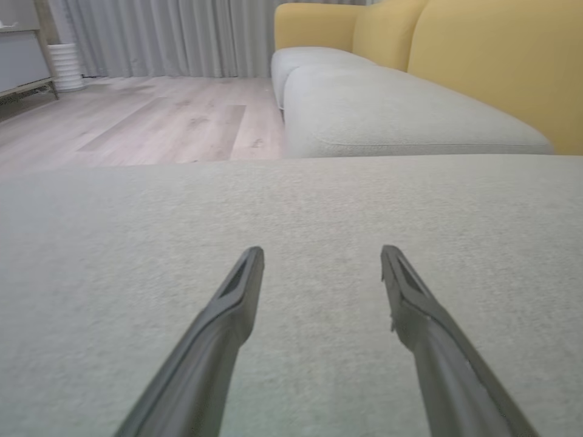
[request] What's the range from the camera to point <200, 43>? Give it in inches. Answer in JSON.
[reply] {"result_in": 125}
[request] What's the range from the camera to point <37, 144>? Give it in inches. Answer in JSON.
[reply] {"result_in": 62}
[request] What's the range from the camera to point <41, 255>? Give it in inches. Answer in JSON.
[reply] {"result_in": 9}
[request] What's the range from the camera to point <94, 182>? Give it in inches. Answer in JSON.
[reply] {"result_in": 13}
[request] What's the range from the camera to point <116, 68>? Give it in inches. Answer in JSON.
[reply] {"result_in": 129}
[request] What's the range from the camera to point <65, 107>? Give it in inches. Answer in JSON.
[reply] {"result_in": 87}
